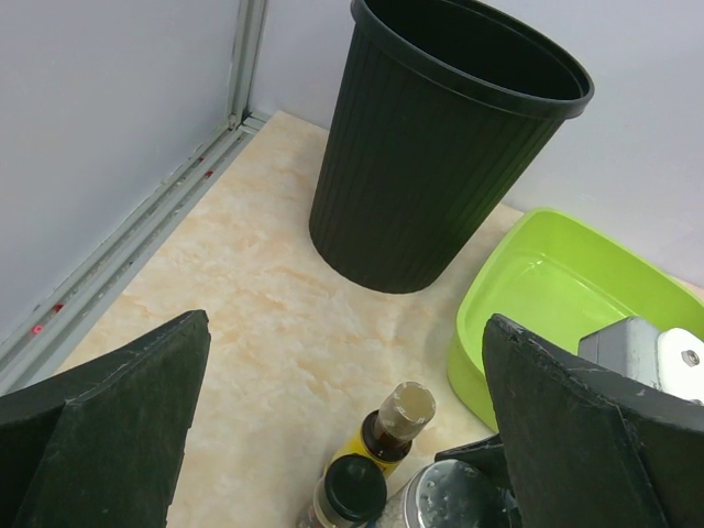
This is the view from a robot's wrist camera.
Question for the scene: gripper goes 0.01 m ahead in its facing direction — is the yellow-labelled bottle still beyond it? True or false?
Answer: True
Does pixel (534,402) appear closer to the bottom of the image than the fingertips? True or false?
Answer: True
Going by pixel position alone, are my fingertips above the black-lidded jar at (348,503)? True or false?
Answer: True
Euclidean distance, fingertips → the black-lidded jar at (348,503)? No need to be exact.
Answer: 0.18 m
